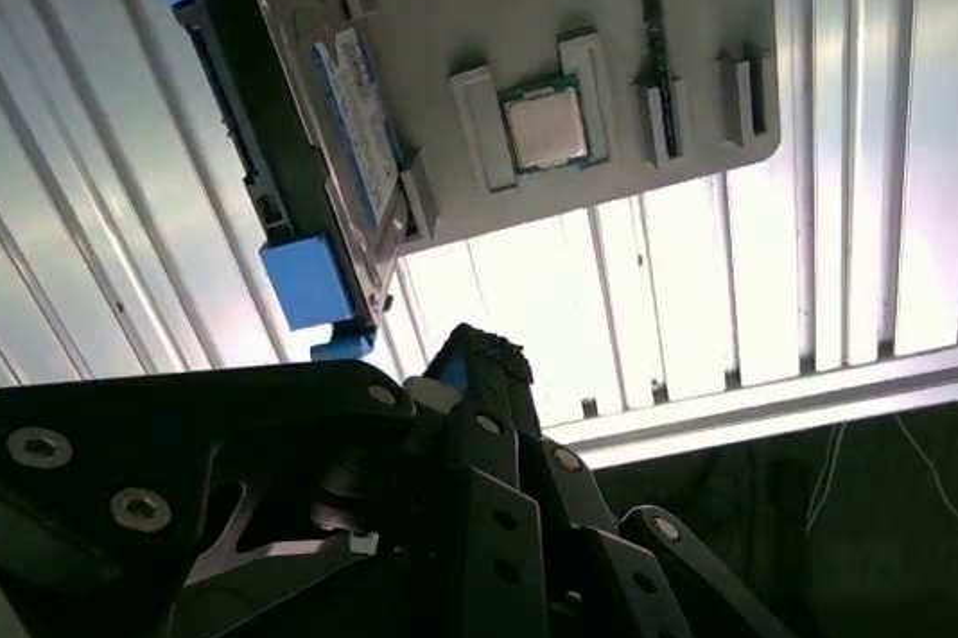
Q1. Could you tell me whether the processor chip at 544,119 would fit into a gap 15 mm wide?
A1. no

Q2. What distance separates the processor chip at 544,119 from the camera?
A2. Around 31.2 cm.

